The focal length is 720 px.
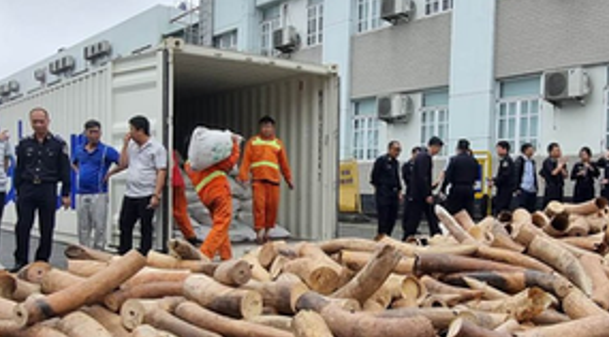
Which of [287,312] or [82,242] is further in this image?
[82,242]

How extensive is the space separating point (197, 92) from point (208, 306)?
905cm

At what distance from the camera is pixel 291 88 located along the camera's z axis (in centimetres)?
1133

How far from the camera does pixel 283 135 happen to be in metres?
11.4

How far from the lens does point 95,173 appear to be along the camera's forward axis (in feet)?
28.8

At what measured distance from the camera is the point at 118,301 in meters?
4.09

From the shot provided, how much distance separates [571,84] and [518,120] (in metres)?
1.80

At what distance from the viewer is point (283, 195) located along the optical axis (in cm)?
1151

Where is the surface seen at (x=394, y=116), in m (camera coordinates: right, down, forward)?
(2.39, -1.38, 19.52)

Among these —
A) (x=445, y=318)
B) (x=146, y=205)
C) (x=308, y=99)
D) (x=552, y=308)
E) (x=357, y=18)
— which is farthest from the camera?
(x=357, y=18)

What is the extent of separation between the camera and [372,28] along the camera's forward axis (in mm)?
20807

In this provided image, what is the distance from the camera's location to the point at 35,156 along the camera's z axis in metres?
7.93

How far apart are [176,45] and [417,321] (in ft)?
21.8

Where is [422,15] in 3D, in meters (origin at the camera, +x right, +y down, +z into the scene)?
(3.09, -4.01, 19.44)

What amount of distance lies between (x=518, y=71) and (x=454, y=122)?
2.04m

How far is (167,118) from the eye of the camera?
8906 millimetres

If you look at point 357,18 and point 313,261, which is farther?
point 357,18

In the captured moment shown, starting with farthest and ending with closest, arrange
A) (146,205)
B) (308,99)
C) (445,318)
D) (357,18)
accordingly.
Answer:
1. (357,18)
2. (308,99)
3. (146,205)
4. (445,318)

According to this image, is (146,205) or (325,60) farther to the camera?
(325,60)

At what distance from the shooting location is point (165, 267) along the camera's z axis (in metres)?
5.23

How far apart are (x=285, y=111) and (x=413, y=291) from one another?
712 cm

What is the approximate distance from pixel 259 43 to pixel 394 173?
13295 millimetres

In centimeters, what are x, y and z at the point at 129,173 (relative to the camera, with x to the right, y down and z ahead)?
(-199, 7, 816)
